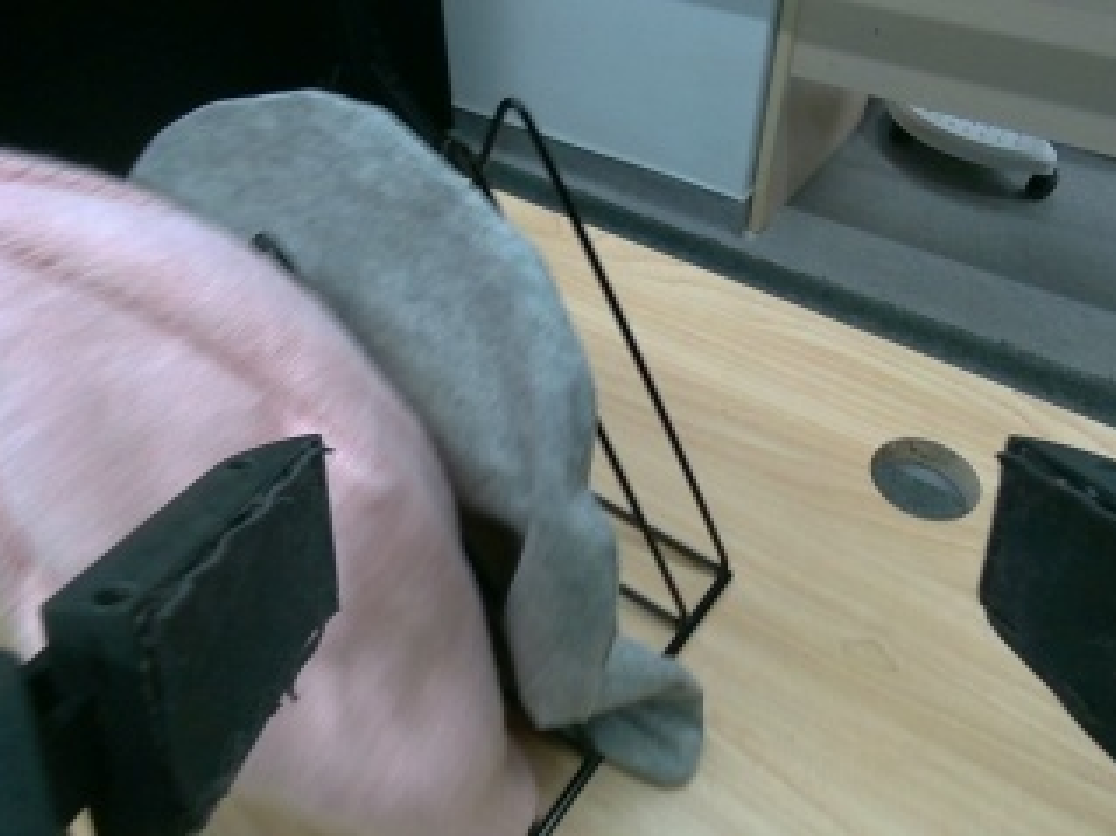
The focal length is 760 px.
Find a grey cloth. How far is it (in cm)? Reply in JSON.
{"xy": [299, 166], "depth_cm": 18.7}
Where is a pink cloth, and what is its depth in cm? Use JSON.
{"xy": [92, 348], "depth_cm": 12.5}
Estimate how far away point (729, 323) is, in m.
0.43
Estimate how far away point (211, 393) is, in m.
0.13
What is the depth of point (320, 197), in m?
0.18
